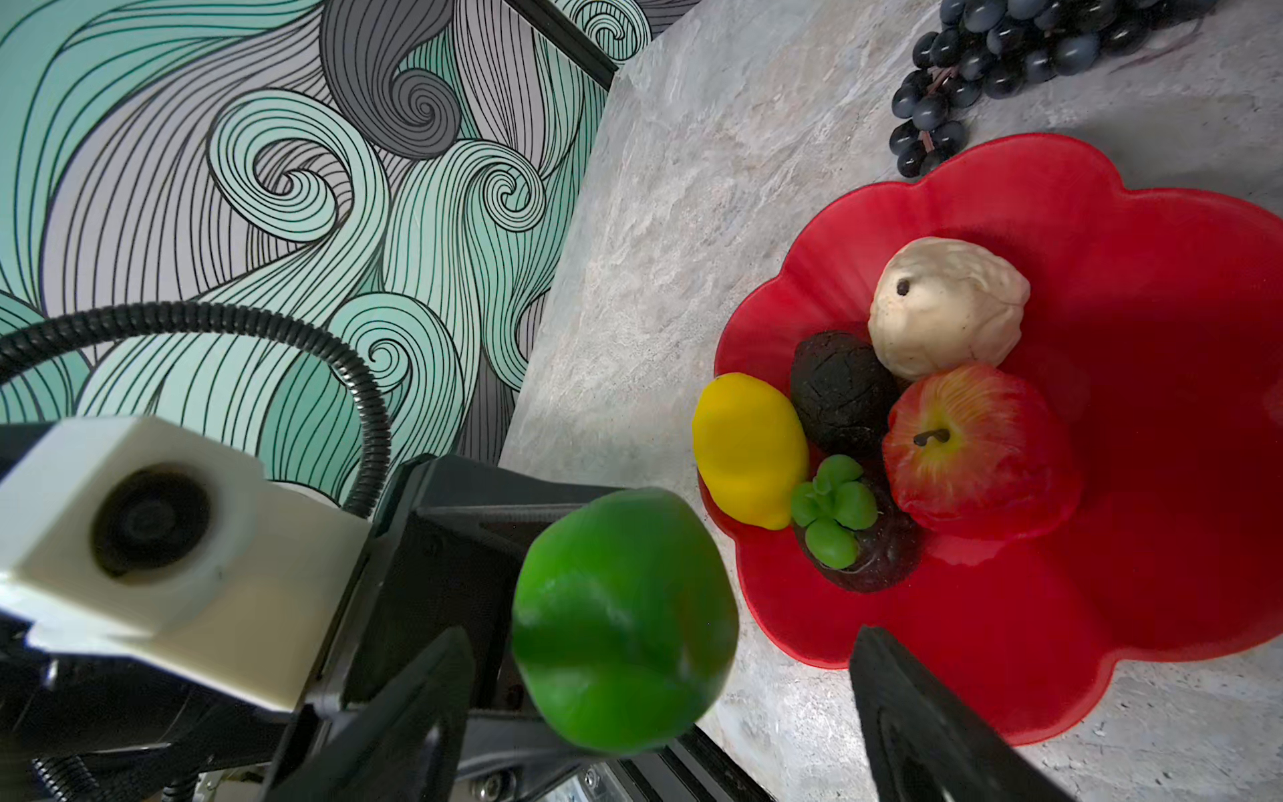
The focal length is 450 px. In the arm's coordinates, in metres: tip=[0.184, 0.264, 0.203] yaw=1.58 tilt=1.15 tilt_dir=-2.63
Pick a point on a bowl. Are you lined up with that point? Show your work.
Bowl: pixel (1145, 625)
Going straight down, the gripper lands at: (656, 653)
Offset right in the image ≈ 0.070 m
Offset up in the image ≈ 0.007 m
Image right, in the arm's axes = (cos(yaw), sin(yaw)) = (cos(1.58), sin(1.58)) = (-0.009, 1.000)
Image up, in the arm's axes = (-sin(yaw), cos(yaw)) = (-1.000, -0.009)
Move = offset right · image right + offset up · image up = 0.070 · (-0.009, 1.000) + 0.007 · (-1.000, -0.009) = (-0.008, 0.070) m
New position = tip + move = (0.184, 0.264) + (-0.008, 0.070) = (0.176, 0.334) m
Distance to move = √((-0.008)² + 0.070²) = 0.070 m
Lined up (within 0.02 m)? 0.070 ≥ 0.02, so no
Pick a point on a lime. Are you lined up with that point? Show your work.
Lime: pixel (625, 619)
Going straight down, the gripper lands at: (656, 653)
Offset right in the image ≈ 0.012 m, after correcting for the viewing angle (in raw pixels, the point is left of the landing spot)
Offset up in the image ≈ 0.006 m
Image right, in the arm's axes = (cos(yaw), sin(yaw)) = (cos(1.58), sin(1.58)) = (-0.009, 1.000)
Image up, in the arm's axes = (-sin(yaw), cos(yaw)) = (-1.000, -0.009)
Move = offset right · image right + offset up · image up = 0.012 · (-0.009, 1.000) + 0.006 · (-1.000, -0.009) = (-0.006, 0.012) m
New position = tip + move = (0.184, 0.264) + (-0.006, 0.012) = (0.178, 0.276) m
Distance to move = √((-0.006)² + 0.012²) = 0.013 m
Lined up (within 0.02 m)? 0.013 < 0.02, so yes
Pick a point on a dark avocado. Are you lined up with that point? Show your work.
Dark avocado: pixel (840, 393)
Going straight down, the gripper lands at: (656, 653)
Offset right in the image ≈ -0.010 m, after correcting for the viewing angle (in raw pixels, the point is right of the landing spot)
Offset up in the image ≈ 0.112 m
Image right, in the arm's axes = (cos(yaw), sin(yaw)) = (cos(1.58), sin(1.58)) = (-0.009, 1.000)
Image up, in the arm's axes = (-sin(yaw), cos(yaw)) = (-1.000, -0.009)
Move = offset right · image right + offset up · image up = -0.010 · (-0.009, 1.000) + 0.112 · (-1.000, -0.009) = (-0.112, -0.011) m
New position = tip + move = (0.184, 0.264) + (-0.112, -0.011) = (0.072, 0.253) m
Distance to move = √((-0.112)² + (-0.011)²) = 0.113 m
Lined up (within 0.02 m)? 0.113 ≥ 0.02, so no
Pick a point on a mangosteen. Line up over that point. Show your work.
Mangosteen: pixel (866, 539)
Going straight down, the gripper lands at: (656, 653)
Offset right in the image ≈ -0.011 m, after correcting for the viewing angle (in raw pixels, the point is right of the landing spot)
Offset up in the image ≈ 0.042 m
Image right, in the arm's axes = (cos(yaw), sin(yaw)) = (cos(1.58), sin(1.58)) = (-0.009, 1.000)
Image up, in the arm's axes = (-sin(yaw), cos(yaw)) = (-1.000, -0.009)
Move = offset right · image right + offset up · image up = -0.011 · (-0.009, 1.000) + 0.042 · (-1.000, -0.009) = (-0.042, -0.011) m
New position = tip + move = (0.184, 0.264) + (-0.042, -0.011) = (0.142, 0.253) m
Distance to move = √((-0.042)² + (-0.011)²) = 0.043 m
Lined up before the move (within 0.02 m)? 0.043 ≥ 0.02, so no
